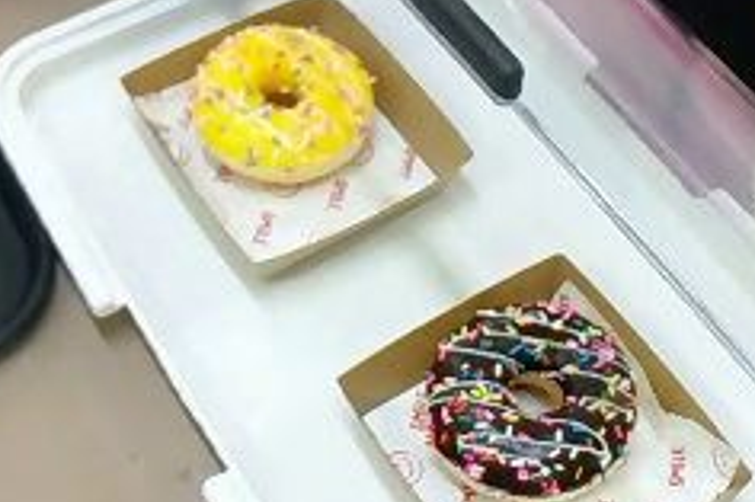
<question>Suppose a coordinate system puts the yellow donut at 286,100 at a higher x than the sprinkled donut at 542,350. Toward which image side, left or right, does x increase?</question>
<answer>left</answer>
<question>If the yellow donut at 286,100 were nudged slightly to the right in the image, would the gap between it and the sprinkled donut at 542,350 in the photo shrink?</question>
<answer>yes</answer>
